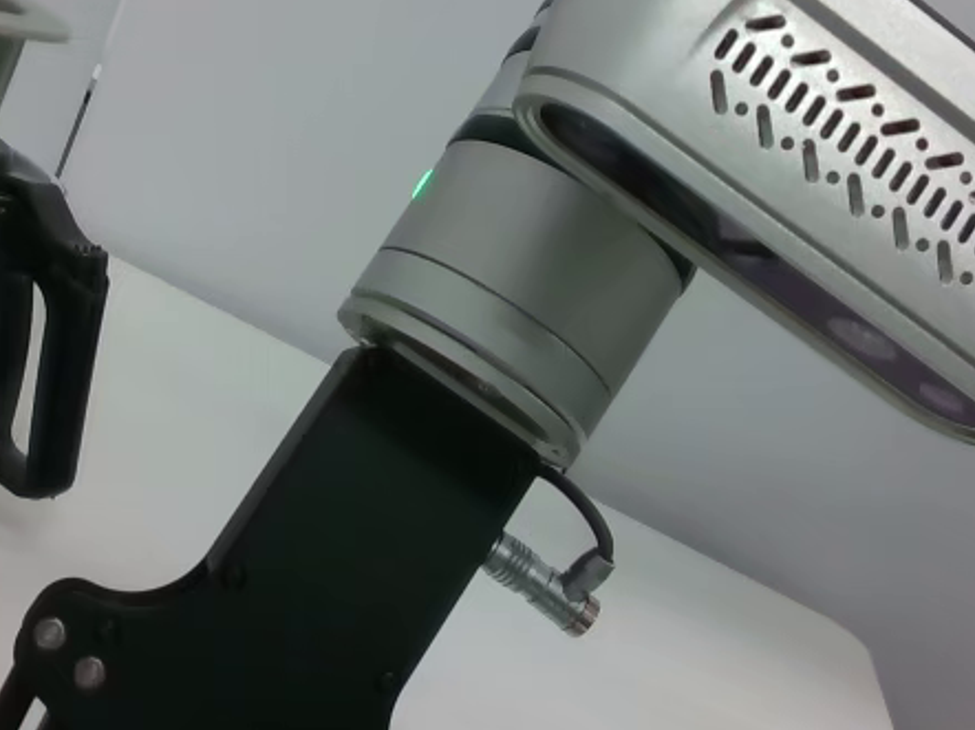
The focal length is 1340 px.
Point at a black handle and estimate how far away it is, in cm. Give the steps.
Pixel: (38, 245)
Endpoints: (29, 497), (43, 173)
Apparent size = √((43 − 29)² + (497 − 173)²) = 324 px
Real size ≈ 11.2 cm
Distance = focal length × real size ÷ apparent size = 1340 × 11.2 ÷ 324 = 46.3 cm
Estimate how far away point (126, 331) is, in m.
0.74
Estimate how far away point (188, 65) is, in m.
0.86
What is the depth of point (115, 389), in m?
0.65
